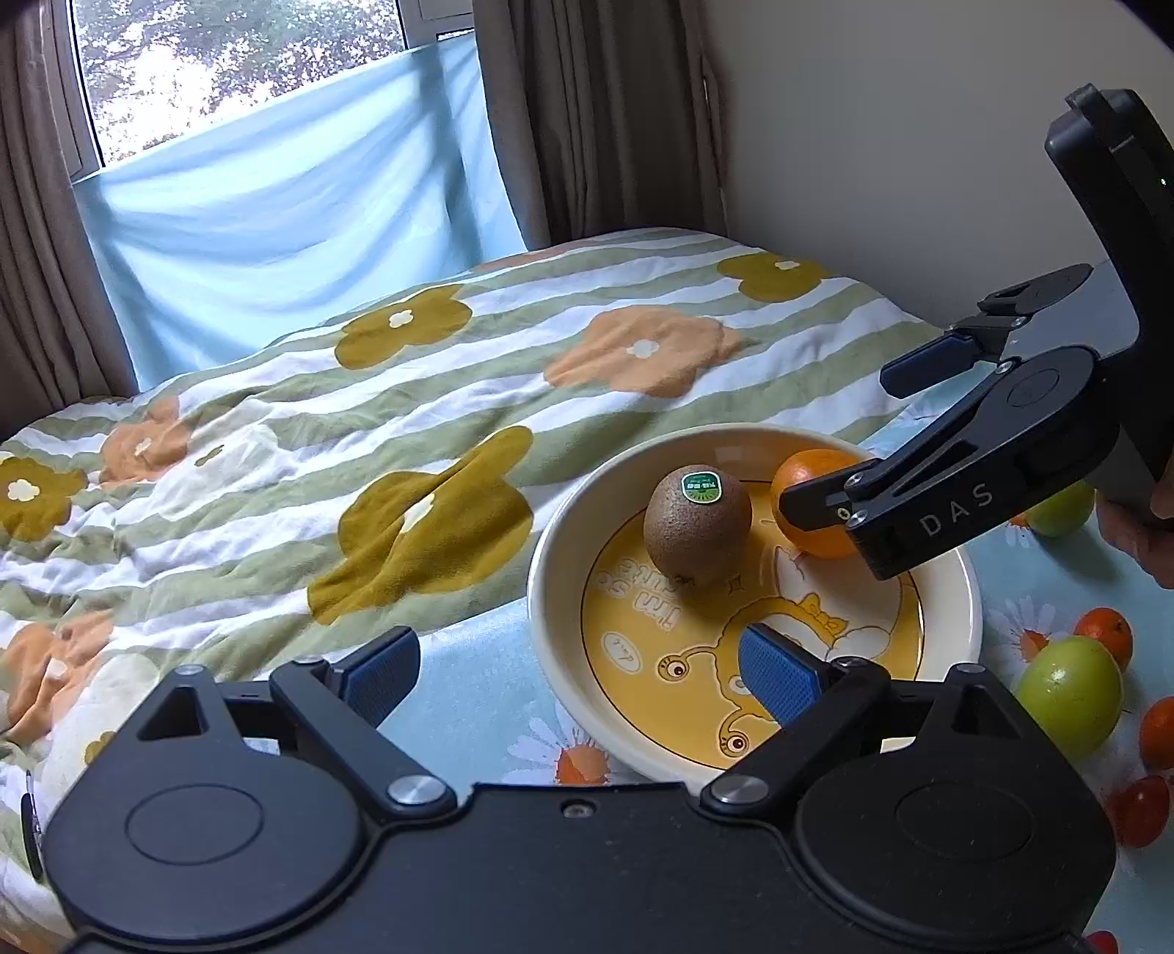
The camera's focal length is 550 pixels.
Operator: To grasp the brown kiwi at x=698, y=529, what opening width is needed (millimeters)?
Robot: 48 mm
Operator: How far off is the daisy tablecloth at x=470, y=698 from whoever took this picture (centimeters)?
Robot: Estimated at 23.3 cm.
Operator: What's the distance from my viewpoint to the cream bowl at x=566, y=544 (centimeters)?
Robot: About 25.4 cm from the camera.
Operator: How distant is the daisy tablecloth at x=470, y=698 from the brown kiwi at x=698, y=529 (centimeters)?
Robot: roughly 12.6 cm
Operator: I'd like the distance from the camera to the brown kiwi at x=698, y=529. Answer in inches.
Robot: 9.3 in, roughly.
